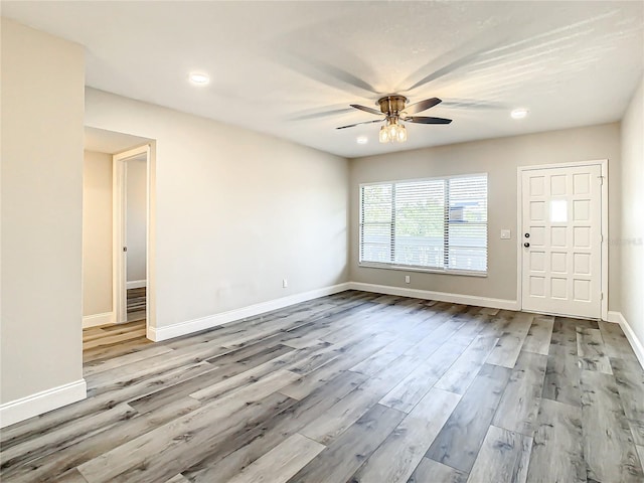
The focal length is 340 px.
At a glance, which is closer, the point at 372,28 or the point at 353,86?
the point at 372,28

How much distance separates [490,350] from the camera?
355cm

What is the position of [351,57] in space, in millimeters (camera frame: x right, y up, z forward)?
(241, 1490, 2783)

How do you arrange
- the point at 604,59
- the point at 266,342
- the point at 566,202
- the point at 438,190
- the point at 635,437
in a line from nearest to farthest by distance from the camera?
1. the point at 635,437
2. the point at 604,59
3. the point at 266,342
4. the point at 566,202
5. the point at 438,190

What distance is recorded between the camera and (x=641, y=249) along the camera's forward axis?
3.20 meters

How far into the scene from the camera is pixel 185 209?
13.5 ft

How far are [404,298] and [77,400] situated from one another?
15.9 ft

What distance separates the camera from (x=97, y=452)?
6.40 ft

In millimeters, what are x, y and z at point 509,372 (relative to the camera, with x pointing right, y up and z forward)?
(1654, -1157, 3023)

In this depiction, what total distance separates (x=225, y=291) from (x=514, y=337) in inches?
142

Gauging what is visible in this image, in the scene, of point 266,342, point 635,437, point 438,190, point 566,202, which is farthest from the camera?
point 438,190

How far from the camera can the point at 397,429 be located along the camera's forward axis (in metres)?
2.18

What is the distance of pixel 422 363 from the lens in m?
3.22

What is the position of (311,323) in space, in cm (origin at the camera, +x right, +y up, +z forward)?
(-14, -108, 454)

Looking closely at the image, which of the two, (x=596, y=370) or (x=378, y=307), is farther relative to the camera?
(x=378, y=307)

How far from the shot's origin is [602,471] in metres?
1.80

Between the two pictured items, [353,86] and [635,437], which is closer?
[635,437]

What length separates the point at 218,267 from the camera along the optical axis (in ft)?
14.8

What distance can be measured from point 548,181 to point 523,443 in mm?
4179

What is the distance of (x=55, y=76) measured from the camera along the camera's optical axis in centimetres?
244

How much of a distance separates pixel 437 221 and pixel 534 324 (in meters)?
2.22

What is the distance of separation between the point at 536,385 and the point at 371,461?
5.61ft

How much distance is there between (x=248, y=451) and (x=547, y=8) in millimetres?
3226
